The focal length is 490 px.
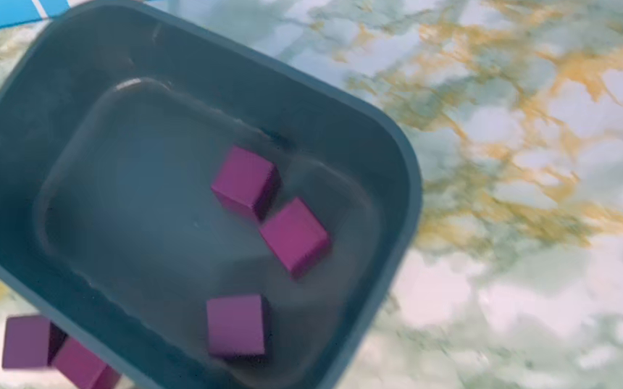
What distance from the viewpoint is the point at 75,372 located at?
0.803 feet

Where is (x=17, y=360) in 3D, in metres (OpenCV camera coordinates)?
(-0.166, 0.088, 0.246)

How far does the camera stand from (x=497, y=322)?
27.7 cm

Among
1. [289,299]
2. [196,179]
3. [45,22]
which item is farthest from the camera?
[45,22]

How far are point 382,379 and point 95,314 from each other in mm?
164

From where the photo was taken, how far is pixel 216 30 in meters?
0.353

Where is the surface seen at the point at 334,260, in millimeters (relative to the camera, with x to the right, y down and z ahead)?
(12, 37, 288)

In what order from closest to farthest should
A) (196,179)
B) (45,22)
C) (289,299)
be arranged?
(289,299), (196,179), (45,22)

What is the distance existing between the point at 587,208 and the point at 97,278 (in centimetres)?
28.9

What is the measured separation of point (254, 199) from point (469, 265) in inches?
4.92

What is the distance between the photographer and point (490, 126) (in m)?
0.319

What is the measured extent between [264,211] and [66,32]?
0.521 feet

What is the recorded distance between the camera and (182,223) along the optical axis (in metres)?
0.301

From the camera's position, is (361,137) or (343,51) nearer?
(361,137)

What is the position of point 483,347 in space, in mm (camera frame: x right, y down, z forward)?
(90, 78, 273)

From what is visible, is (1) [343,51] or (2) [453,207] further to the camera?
(1) [343,51]

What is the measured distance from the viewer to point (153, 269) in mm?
290

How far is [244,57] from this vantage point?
262mm

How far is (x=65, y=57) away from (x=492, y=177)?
269 millimetres

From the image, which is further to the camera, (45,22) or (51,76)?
(45,22)

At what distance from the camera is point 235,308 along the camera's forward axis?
0.825ft

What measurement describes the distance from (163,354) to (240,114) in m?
0.146

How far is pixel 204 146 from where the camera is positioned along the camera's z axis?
0.317 m
